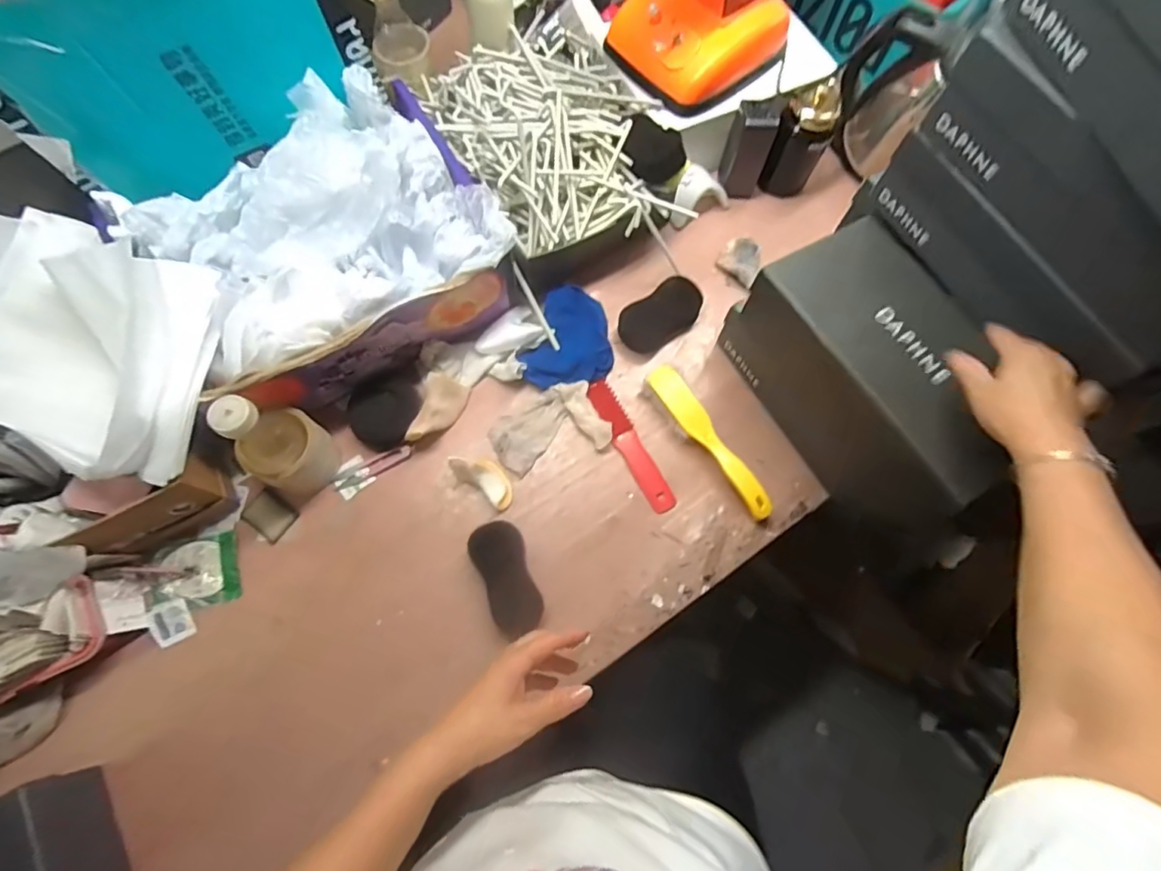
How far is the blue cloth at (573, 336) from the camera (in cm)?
76.1
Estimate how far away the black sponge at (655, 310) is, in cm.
77.0
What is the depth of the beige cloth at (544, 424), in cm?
72.5
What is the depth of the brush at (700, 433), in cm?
70.6
